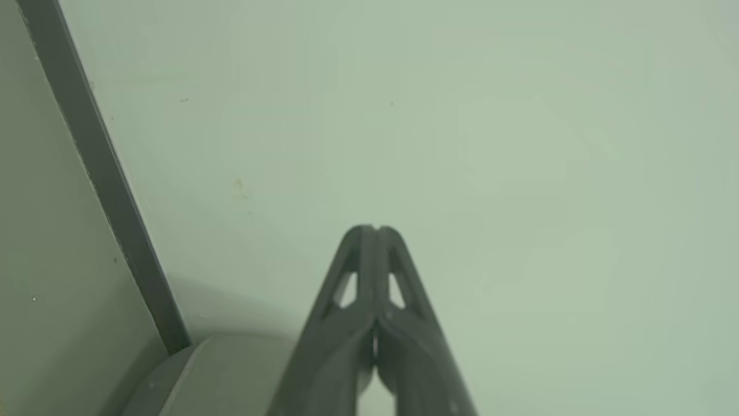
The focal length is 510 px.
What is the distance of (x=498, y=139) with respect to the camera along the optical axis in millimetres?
623

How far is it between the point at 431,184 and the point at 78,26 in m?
0.48

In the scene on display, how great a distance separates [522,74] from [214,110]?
381 mm

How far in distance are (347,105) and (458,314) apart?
361 mm

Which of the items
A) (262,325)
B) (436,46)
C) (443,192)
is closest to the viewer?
(436,46)

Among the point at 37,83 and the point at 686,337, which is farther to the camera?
the point at 686,337

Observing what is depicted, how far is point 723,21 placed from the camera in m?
0.51

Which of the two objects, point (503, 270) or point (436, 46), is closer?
point (436, 46)

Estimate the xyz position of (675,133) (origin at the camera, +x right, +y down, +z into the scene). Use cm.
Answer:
(35.7, -8.7, 58.1)

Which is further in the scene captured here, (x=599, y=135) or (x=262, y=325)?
(x=262, y=325)

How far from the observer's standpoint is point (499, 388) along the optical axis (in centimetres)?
83.4

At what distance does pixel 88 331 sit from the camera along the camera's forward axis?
0.71 metres

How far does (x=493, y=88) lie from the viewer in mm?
593

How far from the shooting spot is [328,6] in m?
0.57

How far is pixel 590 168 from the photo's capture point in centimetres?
62.1

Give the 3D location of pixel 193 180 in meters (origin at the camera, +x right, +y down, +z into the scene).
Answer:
(-0.245, -0.039, 0.709)

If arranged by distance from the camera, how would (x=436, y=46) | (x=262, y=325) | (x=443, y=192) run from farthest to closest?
(x=262, y=325) > (x=443, y=192) > (x=436, y=46)

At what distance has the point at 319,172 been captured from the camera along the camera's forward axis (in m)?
0.68

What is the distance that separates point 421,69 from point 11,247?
0.53 meters

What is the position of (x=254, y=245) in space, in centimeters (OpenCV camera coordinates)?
(-16.9, 5.6, 75.2)

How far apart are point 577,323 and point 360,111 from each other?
44.7 centimetres

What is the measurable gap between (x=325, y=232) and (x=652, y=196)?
0.43 m

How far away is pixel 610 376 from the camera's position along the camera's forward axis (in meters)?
0.79
